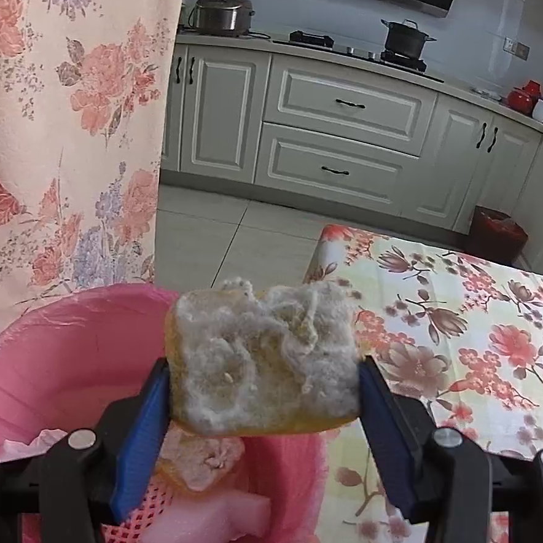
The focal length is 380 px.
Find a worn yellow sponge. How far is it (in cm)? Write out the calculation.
Position in the image: (272, 360)
Edge pixels: (168, 359), (358, 354)
Apparent span = √((358 - 168)² + (359 - 354)²) = 190 px
Actual span ≈ 5.9 cm
Distance = focal length · actual span / apparent span = 380 · 5.9 / 190 = 11.8 cm
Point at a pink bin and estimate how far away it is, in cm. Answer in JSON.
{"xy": [84, 351], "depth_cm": 27.7}
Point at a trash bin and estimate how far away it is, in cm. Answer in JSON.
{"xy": [497, 241], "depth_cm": 146.0}
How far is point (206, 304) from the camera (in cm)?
11.9
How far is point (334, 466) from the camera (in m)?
0.26
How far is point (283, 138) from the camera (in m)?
1.63
